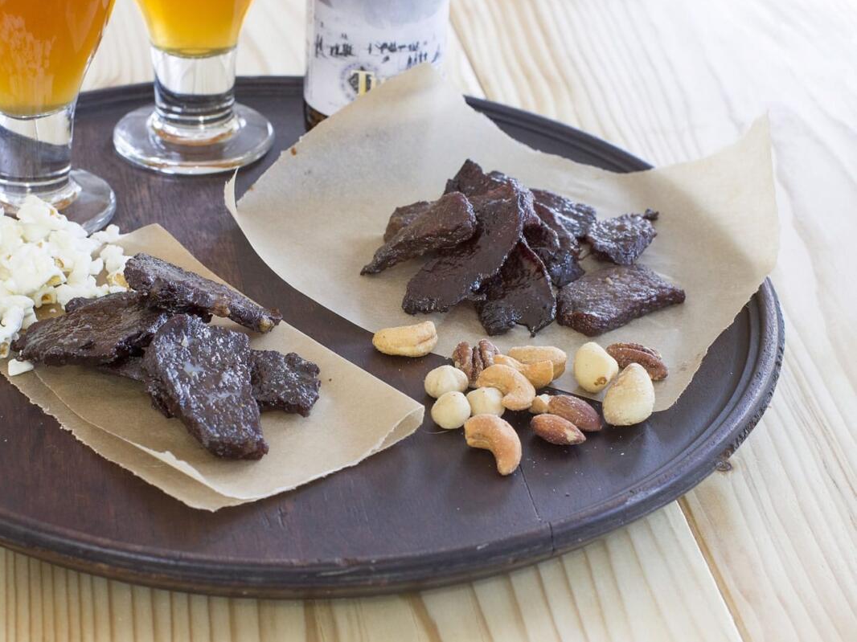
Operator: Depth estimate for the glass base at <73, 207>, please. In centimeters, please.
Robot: 71.2 centimeters
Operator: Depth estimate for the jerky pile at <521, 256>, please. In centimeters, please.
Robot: 66.0 centimeters
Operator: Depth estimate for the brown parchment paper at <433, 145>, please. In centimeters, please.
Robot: 74.7 centimeters
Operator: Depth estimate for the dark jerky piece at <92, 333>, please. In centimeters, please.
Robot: 59.7 centimeters
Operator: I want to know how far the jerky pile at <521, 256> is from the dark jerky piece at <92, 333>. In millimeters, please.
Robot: 169 millimeters
